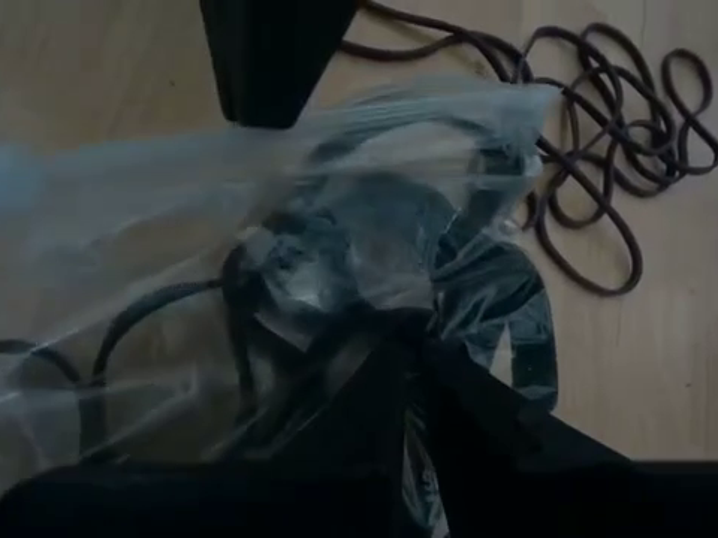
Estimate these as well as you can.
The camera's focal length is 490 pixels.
| the spot at (497, 129) z distance from camera (cm) | 13.1 |
| the spot at (66, 168) depth (from camera) (cm) | 12.2 |
| closest to lens, the spot at (477, 163) or the spot at (543, 187) | spot at (477, 163) |
| depth to the spot at (93, 62) (cm) | 13.1 |
| the spot at (53, 386) range from camera (cm) | 11.0 |
